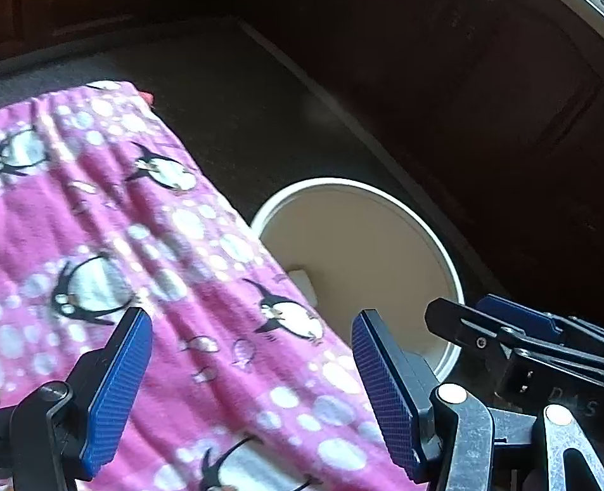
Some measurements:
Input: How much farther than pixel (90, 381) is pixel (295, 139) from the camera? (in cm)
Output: Approx. 111.6 cm
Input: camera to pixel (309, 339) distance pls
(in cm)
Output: Approx. 24.6 cm
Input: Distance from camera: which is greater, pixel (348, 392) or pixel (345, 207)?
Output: Pixel (345, 207)
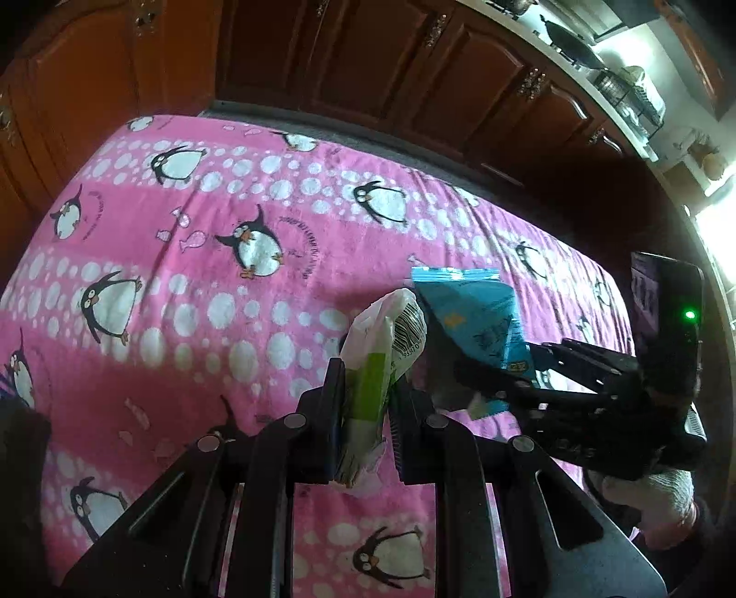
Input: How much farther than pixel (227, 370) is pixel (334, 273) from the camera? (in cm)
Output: Approx. 4.8 cm
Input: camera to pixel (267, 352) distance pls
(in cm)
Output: Approx. 16.5 cm
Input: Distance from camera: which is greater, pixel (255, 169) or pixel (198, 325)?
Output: Pixel (255, 169)
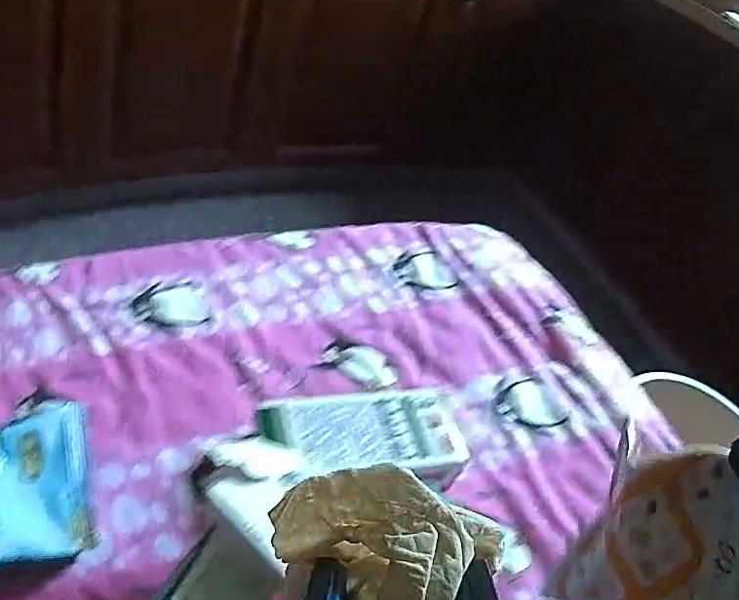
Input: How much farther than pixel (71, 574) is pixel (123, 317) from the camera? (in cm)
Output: Approx. 12.9 cm
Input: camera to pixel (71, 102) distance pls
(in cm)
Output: Approx. 110.3 cm
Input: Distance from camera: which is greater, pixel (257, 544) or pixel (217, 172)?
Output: Pixel (217, 172)
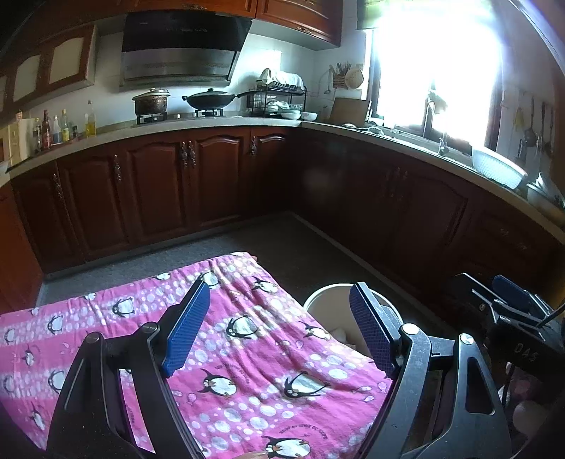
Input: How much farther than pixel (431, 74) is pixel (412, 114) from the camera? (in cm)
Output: Approx. 35.0 cm
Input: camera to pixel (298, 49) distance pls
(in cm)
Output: Approx. 162.3 cm
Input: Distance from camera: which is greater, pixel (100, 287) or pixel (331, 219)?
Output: Pixel (331, 219)
